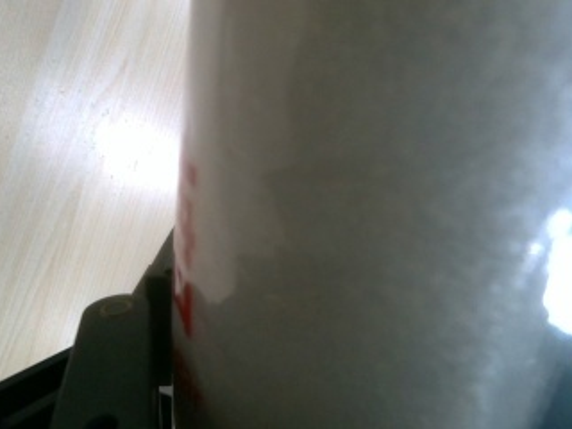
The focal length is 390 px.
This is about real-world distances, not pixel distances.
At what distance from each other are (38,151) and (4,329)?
0.107 metres

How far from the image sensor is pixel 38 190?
213mm

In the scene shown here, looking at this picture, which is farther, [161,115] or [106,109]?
[161,115]

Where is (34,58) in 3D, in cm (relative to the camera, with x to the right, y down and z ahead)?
(-12.4, -7.7, 18.3)

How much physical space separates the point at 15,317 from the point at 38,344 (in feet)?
0.145

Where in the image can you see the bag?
(390,204)

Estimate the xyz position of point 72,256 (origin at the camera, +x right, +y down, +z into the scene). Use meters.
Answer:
(-0.154, 0.030, 0.269)

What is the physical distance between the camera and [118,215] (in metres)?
0.326

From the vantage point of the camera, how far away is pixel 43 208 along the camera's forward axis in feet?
0.728

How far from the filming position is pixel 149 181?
36.9cm

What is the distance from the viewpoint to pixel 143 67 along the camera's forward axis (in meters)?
0.296

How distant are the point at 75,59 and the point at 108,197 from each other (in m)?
0.116

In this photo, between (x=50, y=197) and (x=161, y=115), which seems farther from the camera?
(x=161, y=115)

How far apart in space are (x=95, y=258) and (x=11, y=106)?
158 millimetres

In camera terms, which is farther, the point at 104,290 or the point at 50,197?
the point at 104,290

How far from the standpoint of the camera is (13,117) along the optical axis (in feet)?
0.589

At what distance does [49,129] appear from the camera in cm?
20.7

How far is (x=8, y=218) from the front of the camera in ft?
0.638
